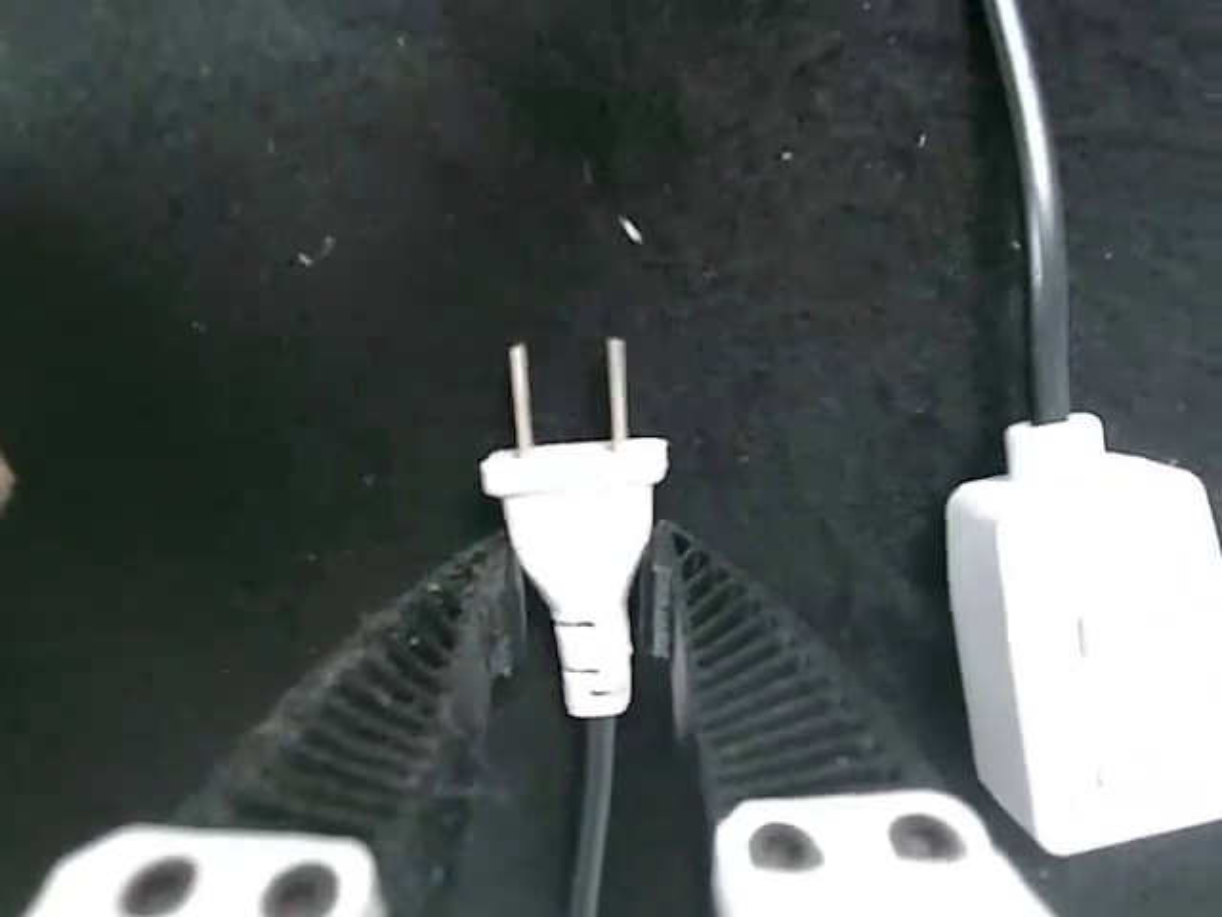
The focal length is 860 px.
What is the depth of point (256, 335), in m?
0.120
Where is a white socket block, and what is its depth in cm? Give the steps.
Location: (1083, 558)
Edges: (1062, 422), (1125, 842)
Apparent size = √((1125 - 1062)² + (842 - 422)²) = 425 px
Actual size ≈ 5.5 cm
Distance = focal length · actual size / apparent size = 860 · 5.5 / 425 = 11.1 cm
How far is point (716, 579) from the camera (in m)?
0.113
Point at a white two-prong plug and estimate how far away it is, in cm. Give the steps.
Location: (575, 497)
Edges: (504, 514), (648, 536)
Apparent size = √((648 - 504)² + (536 - 514)²) = 146 px
Actual size ≈ 2.0 cm
Distance = focal length · actual size / apparent size = 860 · 2.0 / 146 = 11.8 cm
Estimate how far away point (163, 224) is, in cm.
11.7
